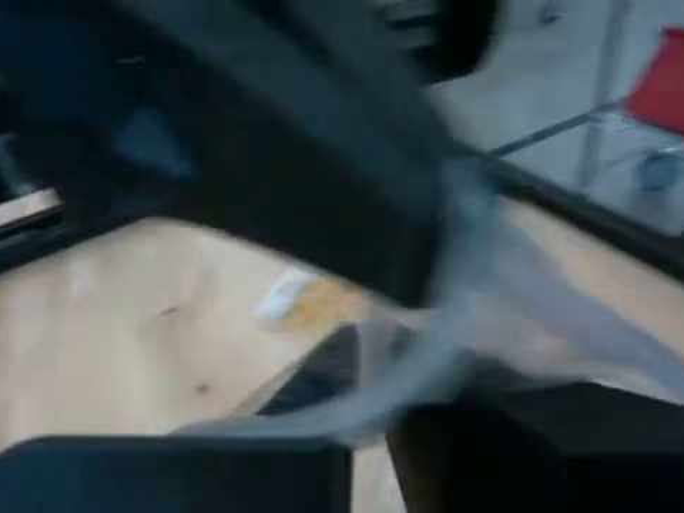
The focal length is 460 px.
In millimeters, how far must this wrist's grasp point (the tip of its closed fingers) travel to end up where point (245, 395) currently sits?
218

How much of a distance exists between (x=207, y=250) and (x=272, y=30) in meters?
0.41

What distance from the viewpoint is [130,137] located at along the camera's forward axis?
3.18 inches

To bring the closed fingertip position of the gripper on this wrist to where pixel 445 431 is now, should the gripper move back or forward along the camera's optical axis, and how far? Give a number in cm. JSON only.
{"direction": "back", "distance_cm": 4.9}

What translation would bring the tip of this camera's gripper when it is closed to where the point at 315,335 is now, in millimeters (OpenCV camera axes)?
(-24, 39, 227)

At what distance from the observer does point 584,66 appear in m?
2.61

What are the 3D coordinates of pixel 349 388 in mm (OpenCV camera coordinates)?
(1, 22, 75)

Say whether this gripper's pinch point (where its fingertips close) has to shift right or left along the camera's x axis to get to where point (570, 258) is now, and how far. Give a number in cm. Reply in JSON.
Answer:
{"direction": "right", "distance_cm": 17.2}

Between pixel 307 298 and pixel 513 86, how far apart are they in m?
2.53

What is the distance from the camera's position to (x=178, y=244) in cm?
45.8

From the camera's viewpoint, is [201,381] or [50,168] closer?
[50,168]

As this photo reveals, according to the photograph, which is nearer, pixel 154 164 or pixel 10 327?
pixel 154 164

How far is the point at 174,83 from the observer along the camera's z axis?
0.06 m

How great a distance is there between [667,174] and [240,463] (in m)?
1.91

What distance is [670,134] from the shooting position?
3.798 ft

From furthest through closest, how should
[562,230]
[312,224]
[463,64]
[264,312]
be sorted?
[562,230] → [264,312] → [463,64] → [312,224]

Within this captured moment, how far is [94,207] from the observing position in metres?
0.09

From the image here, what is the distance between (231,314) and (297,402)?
1.024ft

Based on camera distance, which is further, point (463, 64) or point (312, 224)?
point (463, 64)

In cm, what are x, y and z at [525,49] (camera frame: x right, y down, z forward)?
(114.5, -130.2, 294.8)

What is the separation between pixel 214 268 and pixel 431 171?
39.7 centimetres

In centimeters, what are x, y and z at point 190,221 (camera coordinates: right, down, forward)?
(-2.5, -0.6, 7.5)

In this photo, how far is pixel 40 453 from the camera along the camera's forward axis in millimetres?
35

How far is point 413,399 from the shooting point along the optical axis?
0.07 m

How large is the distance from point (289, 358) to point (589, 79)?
2708 millimetres

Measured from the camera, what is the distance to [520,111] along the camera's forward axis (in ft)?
7.49

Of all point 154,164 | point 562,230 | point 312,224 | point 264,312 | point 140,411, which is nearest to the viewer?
point 312,224
